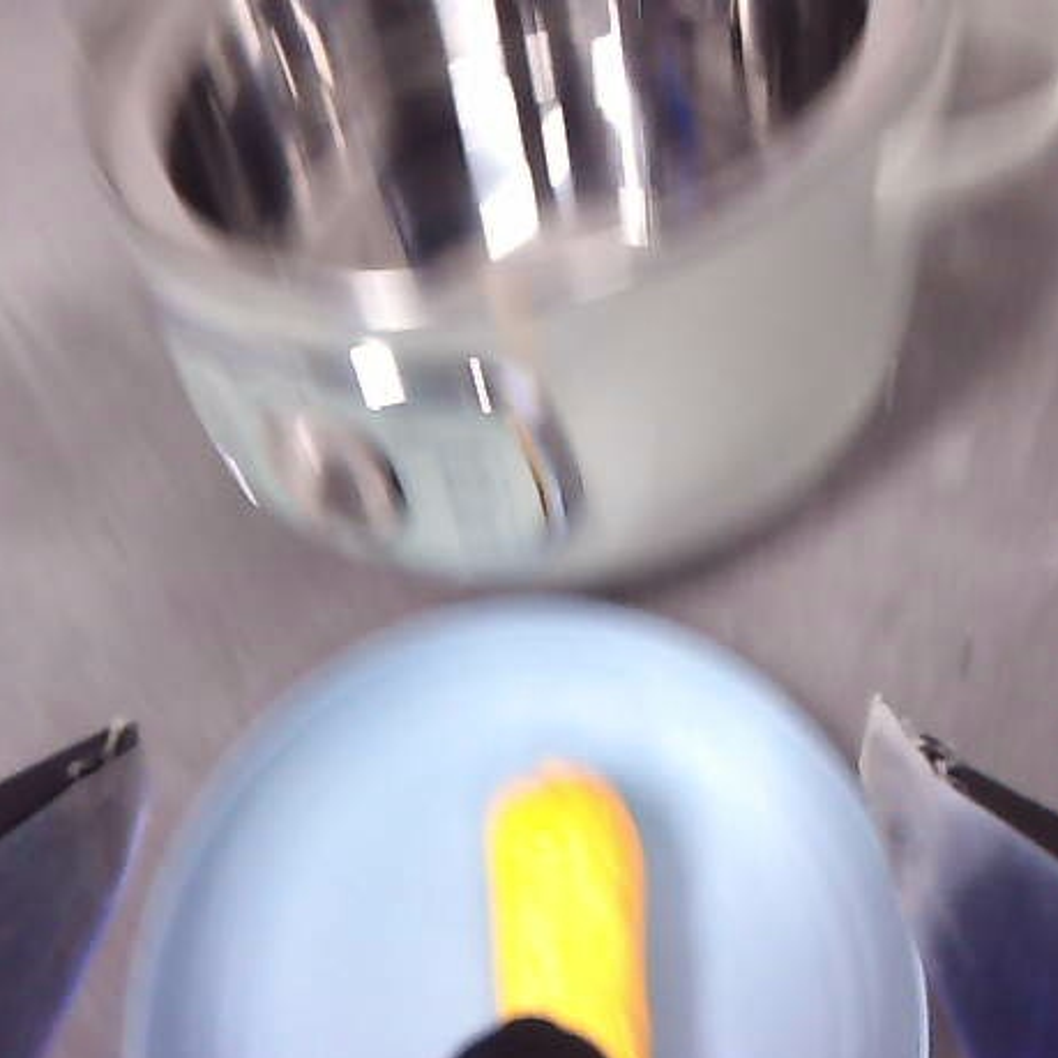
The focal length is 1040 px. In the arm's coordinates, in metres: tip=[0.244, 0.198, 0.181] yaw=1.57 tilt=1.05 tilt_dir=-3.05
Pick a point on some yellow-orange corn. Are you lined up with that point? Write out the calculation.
Yellow-orange corn: pixel (565, 847)
Going straight down, the gripper lands at: (598, 1031)
Gap right in the picture ~ -0.005 m
Gap up in the picture ~ 0.040 m
Picture right, in the arm's axes = (cos(yaw), sin(yaw)) = (cos(1.57), sin(1.57)) = (0.001, 1.000)
Picture up, in the arm's axes = (-sin(yaw), cos(yaw)) = (-1.000, 0.001)
Move = gap right * picture right + gap up * picture up = -0.005 * (0.001, 1.000) + 0.040 * (-1.000, 0.001) = (-0.040, -0.005) m
Target = tip + move = (0.244, 0.198) + (-0.040, -0.005) = (0.204, 0.193) m
Distance to move = sqrt((-0.040)**2 + (-0.005)**2) = 0.040 m
Lined up (within 0.02 m)? 0.040 >= 0.02, so no
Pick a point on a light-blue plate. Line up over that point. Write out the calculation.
Light-blue plate: pixel (314, 969)
Going straight down, the gripper lands at: (598, 1031)
Gap right in the picture ~ -0.080 m
Gap up in the picture ~ 0.026 m
Picture right, in the arm's axes = (cos(yaw), sin(yaw)) = (cos(1.57), sin(1.57)) = (0.001, 1.000)
Picture up, in the arm's axes = (-sin(yaw), cos(yaw)) = (-1.000, 0.001)
Move = gap right * picture right + gap up * picture up = -0.080 * (0.001, 1.000) + 0.026 * (-1.000, 0.001) = (-0.026, -0.080) m
Target = tip + move = (0.244, 0.198) + (-0.026, -0.080) = (0.218, 0.118) m
Distance to move = sqrt((-0.026)**2 + (-0.080)**2) = 0.084 m
Lined up already (within 0.02 m)? 0.084 >= 0.02, so no
